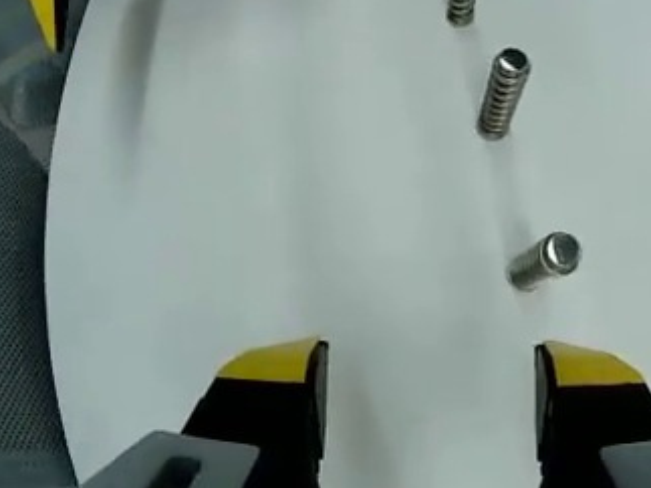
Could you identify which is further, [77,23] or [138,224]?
[77,23]

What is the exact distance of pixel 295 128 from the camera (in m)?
0.219

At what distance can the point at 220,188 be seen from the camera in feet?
0.722

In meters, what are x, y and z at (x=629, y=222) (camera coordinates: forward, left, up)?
(0.172, -0.148, 0.005)

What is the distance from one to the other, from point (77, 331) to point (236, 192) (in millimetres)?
133

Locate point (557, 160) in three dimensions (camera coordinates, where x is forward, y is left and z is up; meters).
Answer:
(0.186, -0.114, 0.039)

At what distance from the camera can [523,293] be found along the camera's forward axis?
7.01 inches

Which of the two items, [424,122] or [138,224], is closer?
[424,122]

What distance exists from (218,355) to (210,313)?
0.069ft

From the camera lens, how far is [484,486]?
164 millimetres

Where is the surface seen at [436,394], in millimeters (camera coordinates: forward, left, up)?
(178, -45, -68)

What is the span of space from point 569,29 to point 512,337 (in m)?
0.182

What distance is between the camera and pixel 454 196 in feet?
0.636

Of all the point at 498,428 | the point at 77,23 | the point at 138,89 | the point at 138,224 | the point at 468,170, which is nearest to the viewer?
the point at 498,428

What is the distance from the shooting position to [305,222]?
0.207 meters

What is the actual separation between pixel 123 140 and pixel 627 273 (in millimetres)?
292

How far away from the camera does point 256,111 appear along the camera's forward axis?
0.741 ft

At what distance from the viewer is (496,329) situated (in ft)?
0.583

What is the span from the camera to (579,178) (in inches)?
7.16

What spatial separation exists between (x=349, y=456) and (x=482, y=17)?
24.7 centimetres

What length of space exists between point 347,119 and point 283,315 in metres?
0.103

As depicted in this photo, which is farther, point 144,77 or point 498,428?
point 144,77

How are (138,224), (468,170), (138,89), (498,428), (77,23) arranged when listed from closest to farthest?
(498,428)
(468,170)
(138,224)
(138,89)
(77,23)
